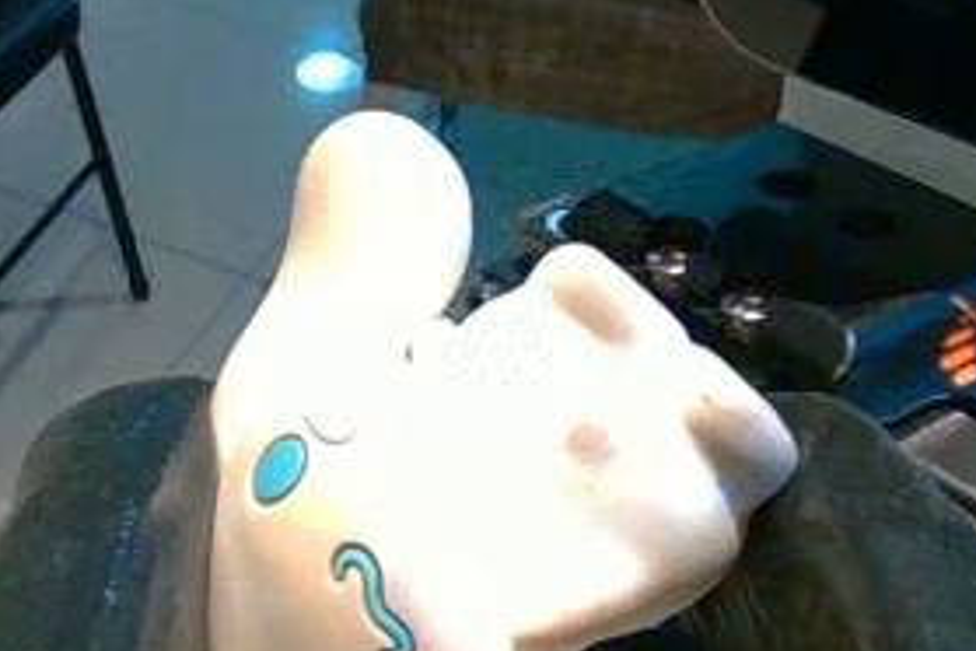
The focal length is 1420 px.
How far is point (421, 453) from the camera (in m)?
0.08
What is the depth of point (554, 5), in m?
1.14
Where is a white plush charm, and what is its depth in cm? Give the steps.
Pixel: (463, 502)
Edge pixels: (218, 517), (730, 563)
Apparent size = sqrt((730 - 218)^2 + (563 - 517)^2) = 514 px
Actual size ≈ 3.2 cm
Distance = focal length * actual size / apparent size = 1420 * 3.2 / 514 = 8.8 cm
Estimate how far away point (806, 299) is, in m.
0.13
